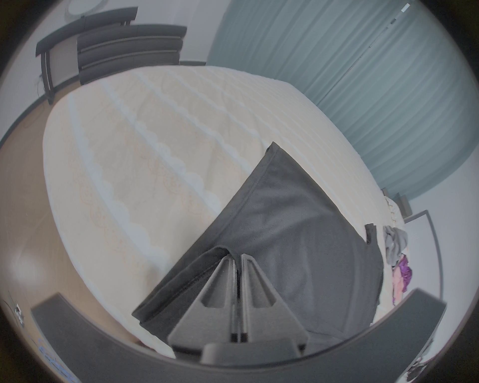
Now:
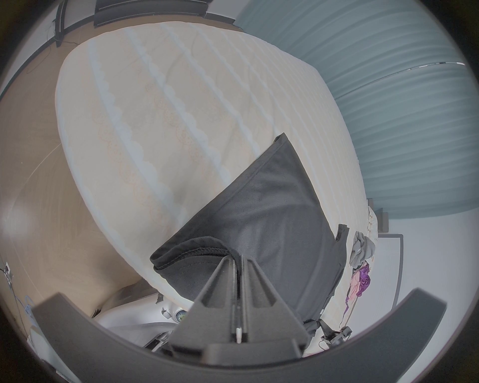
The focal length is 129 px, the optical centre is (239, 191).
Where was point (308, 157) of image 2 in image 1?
[309, 163]
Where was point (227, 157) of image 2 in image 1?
[212, 181]
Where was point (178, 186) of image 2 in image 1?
[154, 225]
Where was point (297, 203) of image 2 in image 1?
[312, 215]
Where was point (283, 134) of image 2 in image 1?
[272, 143]
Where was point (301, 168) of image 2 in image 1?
[304, 175]
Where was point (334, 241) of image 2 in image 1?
[365, 246]
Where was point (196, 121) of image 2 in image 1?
[170, 149]
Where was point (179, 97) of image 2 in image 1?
[151, 129]
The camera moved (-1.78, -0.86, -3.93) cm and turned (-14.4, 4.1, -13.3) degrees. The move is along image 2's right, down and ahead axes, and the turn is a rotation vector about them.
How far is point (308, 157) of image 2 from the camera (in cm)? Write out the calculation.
Match in image 1: (309, 163)
Lens distortion: too large to triangulate
Estimated depth ≈ 30.9 cm
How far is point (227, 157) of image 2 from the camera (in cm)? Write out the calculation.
Match in image 1: (212, 181)
Lens distortion: small
Without the rotation = (212, 181) rotated by (14.4, -4.1, 13.3) degrees = (208, 139)
Parallax in x = 208 - 227 = -19 px
Pixels from centre = 208 - 239 = -31 px
Depth = (focal length * move right - pixels from centre * move ahead) / parallax = (129 * (-1.78) - (-31) * (-3.93)) / (-19) = (-229.62 - 121.83) / (-19) = -351.45 / (-19) = 18.5 cm
